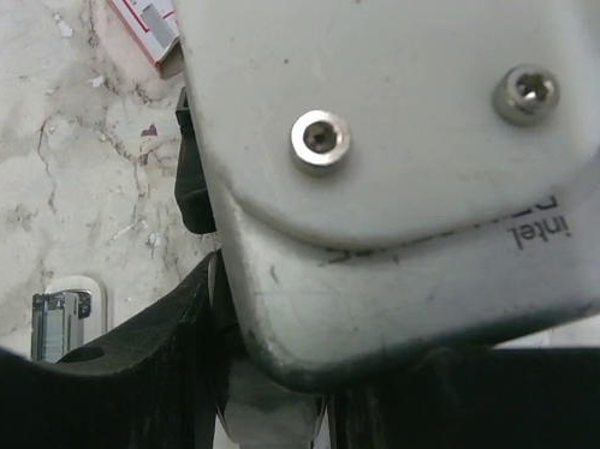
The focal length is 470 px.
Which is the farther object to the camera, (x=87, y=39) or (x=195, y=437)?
(x=87, y=39)

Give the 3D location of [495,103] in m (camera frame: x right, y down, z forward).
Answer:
(0.019, -0.011, 0.044)

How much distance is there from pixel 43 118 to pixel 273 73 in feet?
0.871

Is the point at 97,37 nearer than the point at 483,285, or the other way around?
the point at 483,285

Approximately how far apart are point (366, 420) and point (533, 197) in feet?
0.135

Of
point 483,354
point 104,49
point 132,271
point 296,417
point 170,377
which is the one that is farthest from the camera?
point 104,49

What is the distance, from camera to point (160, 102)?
0.265m

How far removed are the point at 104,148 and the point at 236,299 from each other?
0.790ft

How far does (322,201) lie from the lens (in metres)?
0.043

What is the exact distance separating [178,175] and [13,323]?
18.9 centimetres

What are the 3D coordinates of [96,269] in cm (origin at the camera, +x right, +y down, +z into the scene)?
(-10.7, 2.4, 24.6)

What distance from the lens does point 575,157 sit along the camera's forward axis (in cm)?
4.4

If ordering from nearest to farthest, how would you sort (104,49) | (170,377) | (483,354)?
(483,354) → (170,377) → (104,49)

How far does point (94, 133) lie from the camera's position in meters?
0.261

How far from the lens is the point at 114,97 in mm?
265

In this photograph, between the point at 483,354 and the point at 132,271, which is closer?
the point at 483,354

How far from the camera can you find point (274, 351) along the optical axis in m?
0.044

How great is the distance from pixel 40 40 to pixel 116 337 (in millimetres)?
260

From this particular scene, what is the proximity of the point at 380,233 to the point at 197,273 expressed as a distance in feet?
0.298

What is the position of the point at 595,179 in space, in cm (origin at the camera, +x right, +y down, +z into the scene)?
(3.0, -0.5, 4.7)

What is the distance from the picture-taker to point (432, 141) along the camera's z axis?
0.145 ft

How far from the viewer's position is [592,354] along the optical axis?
34mm

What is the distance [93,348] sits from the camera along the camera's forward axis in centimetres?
7.8
